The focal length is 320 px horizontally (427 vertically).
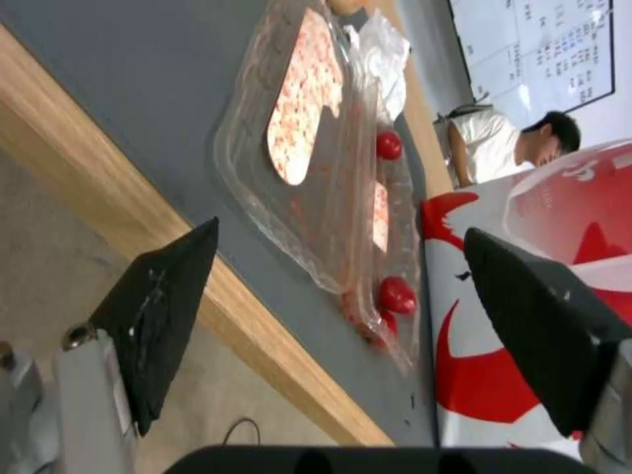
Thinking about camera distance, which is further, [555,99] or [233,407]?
[555,99]

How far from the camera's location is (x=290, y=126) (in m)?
0.211

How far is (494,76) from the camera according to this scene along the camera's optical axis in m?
2.664

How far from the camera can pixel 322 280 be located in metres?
0.214

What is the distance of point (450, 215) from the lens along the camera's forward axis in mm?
454

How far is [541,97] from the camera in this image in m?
2.677

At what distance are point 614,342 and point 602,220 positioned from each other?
0.316 metres

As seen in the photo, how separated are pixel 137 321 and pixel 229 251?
8.1cm

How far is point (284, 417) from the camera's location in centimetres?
120.0

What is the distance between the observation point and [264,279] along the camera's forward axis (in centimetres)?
17.3

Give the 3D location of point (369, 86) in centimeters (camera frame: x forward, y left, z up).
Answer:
(32.8, -5.6, 11.7)

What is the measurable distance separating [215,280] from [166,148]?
0.048 m

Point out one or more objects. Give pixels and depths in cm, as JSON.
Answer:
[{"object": "tray", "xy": [309, 164], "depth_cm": 23.3}]

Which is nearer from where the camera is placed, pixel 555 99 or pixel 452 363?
pixel 452 363

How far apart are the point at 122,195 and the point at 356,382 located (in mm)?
183

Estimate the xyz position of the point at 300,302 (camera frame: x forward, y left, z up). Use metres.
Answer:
(0.196, 0.009, -0.029)

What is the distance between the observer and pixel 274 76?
21.5 cm

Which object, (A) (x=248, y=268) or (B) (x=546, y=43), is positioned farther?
(B) (x=546, y=43)
